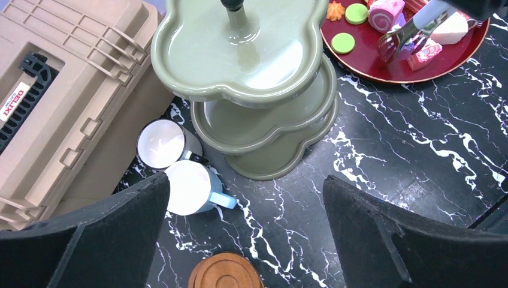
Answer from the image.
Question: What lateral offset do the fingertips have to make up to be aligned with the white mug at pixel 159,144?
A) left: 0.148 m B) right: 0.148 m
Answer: A)

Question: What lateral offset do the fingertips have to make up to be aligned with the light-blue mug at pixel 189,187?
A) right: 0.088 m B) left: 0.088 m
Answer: B)

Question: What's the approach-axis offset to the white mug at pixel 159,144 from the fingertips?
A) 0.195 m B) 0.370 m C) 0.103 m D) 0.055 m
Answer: A)

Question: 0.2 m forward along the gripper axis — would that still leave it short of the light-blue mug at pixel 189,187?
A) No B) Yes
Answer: A)

